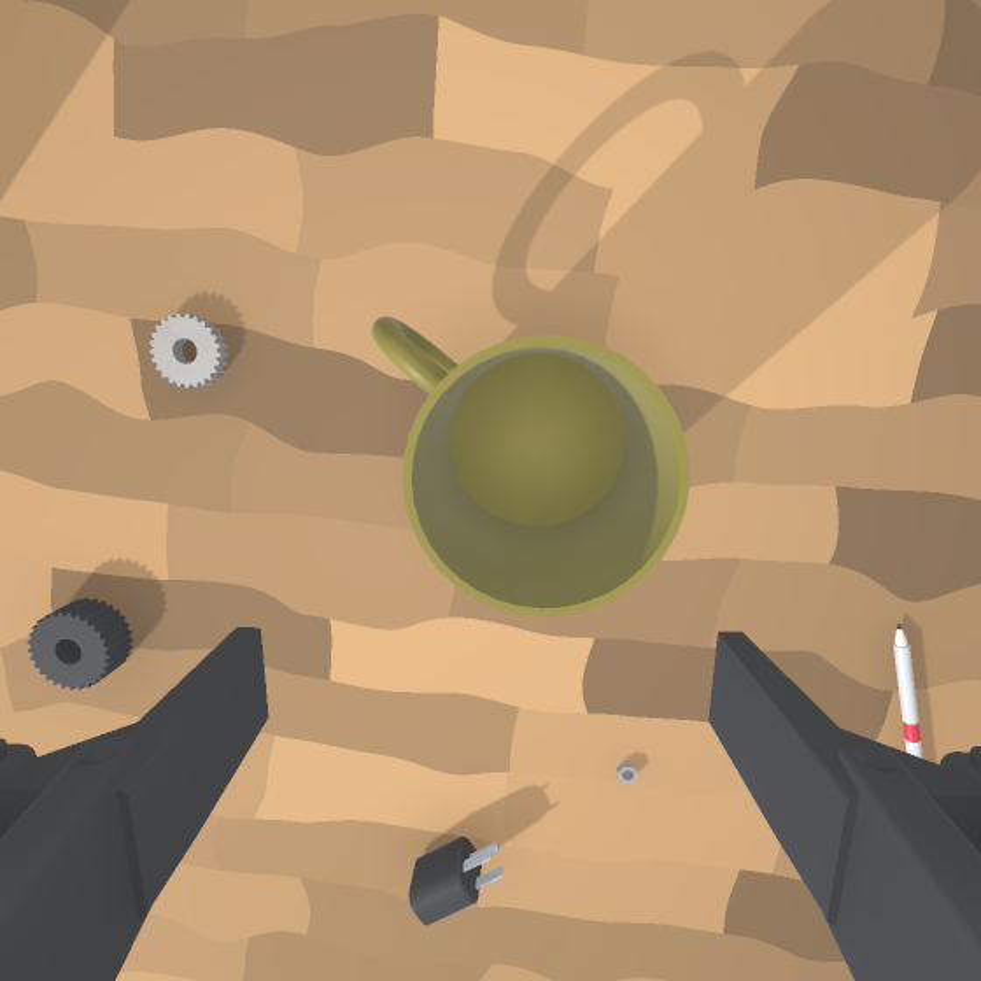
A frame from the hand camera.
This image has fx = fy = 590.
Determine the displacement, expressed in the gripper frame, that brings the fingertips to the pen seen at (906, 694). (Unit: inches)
8.4 right, 4.2 down, 6.4 forward
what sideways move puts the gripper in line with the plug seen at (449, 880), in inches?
0.9 left
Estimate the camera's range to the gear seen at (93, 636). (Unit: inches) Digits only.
12.1
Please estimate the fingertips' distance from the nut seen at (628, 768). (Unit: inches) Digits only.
9.6
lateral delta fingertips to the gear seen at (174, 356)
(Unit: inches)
6.0 left
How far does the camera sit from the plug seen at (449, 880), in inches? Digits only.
12.3
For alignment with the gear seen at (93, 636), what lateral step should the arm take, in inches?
8.1 left
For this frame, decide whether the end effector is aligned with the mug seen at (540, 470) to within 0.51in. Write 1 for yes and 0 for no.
0
